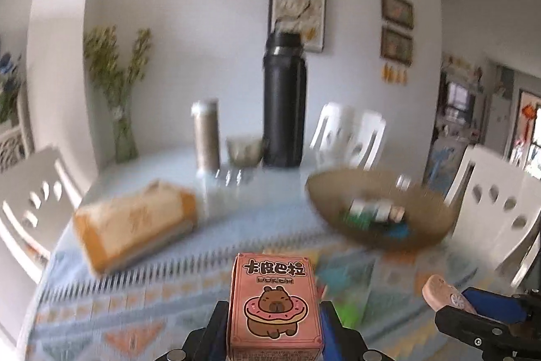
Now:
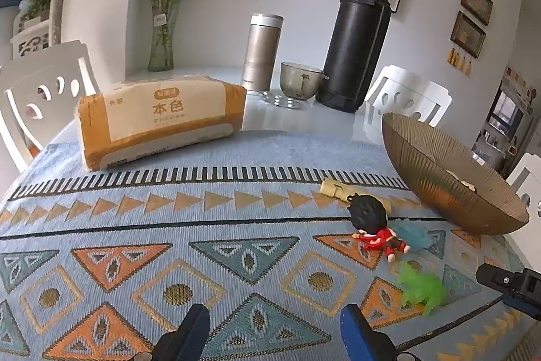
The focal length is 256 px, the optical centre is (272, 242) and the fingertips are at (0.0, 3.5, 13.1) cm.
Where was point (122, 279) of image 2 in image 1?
[141, 348]
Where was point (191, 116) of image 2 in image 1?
[159, 225]
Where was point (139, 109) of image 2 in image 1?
[121, 229]
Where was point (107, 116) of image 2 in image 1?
[100, 239]
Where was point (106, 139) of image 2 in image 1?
[104, 255]
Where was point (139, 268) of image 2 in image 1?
[150, 339]
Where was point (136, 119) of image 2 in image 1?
[121, 236]
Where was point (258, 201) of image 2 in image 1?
[218, 280]
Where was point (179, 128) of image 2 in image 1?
[153, 236]
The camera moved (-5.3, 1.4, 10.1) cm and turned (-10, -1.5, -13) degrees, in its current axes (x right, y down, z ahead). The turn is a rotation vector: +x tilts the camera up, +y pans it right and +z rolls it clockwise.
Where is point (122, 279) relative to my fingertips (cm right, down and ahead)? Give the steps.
In image 1: (141, 348)
Lens distortion: too large to triangulate
Depth by eye ≈ 15.1 cm
Right of the camera ≈ -10.2 cm
Down from the camera ≈ 2.5 cm
From the fingertips = (right, down, depth) - fingertips = (-10.2, 2.5, 15.1) - (0.0, 3.5, 13.1) = (-10.2, -1.0, 2.0) cm
Between the fingers? no
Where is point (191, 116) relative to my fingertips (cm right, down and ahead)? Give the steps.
In image 1: (159, 225)
Lens distortion: too large to triangulate
Depth by eye ≈ 25.0 cm
Right of the camera ≈ -9.1 cm
Down from the camera ≈ -14.0 cm
From the fingertips = (right, down, depth) - fingertips = (-9.1, -14.0, 25.0) - (0.0, 3.5, 13.1) = (-9.1, -17.5, 11.9) cm
Between the fingers? no
